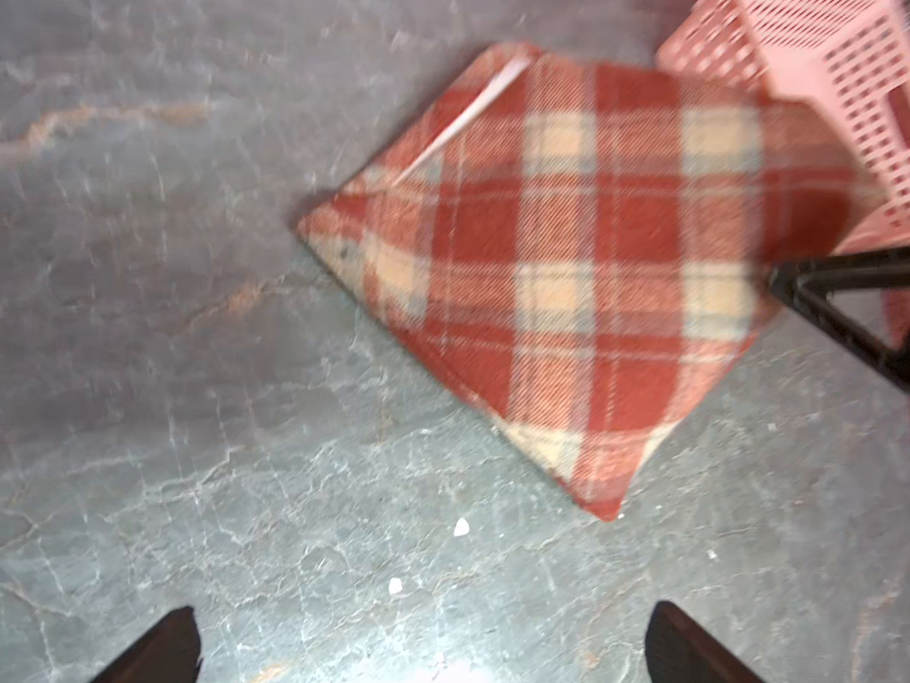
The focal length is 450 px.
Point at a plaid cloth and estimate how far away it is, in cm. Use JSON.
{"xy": [558, 258], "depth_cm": 25.9}
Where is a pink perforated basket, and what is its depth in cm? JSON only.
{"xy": [810, 36], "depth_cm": 51.7}
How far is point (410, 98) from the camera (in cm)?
30.7
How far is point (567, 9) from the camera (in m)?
0.399
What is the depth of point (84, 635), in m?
0.186
